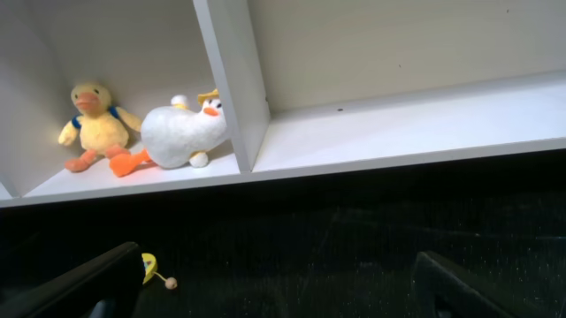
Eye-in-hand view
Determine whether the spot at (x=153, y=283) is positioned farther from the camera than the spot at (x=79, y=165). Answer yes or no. no
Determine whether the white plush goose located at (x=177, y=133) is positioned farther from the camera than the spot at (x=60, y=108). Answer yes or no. no
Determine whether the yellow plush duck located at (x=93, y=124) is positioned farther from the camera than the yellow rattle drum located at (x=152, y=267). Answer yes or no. yes
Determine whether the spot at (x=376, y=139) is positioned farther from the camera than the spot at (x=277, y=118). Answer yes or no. no
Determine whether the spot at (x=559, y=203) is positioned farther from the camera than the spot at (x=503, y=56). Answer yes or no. no
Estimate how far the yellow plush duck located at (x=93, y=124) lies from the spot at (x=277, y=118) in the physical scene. As the crow flies, the spot at (x=277, y=118) to the yellow plush duck located at (x=93, y=124) is 10.8in.
